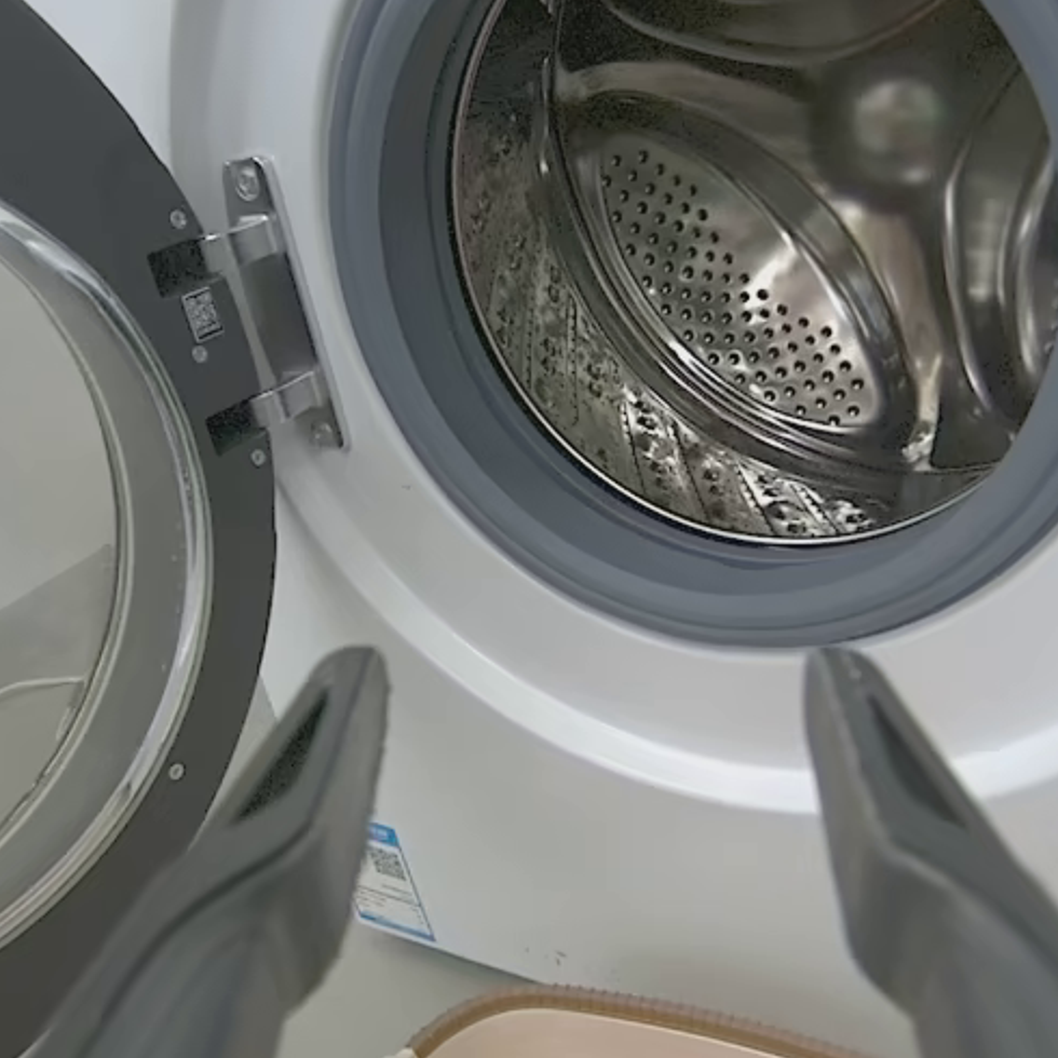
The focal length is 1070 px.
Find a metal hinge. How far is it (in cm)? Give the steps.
Pixel: (245, 255)
Endpoints: (225, 164), (297, 422)
Size in the image = sqrt((297 - 225)^2 + (422 - 164)^2) = 268 px
Actual size ≈ 12.2 cm
Depth = focal length * actual size / size in the image = 1070 * 12.2 / 268 = 48.7 cm
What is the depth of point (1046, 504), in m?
0.394
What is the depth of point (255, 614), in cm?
53.8
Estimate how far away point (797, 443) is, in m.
0.811
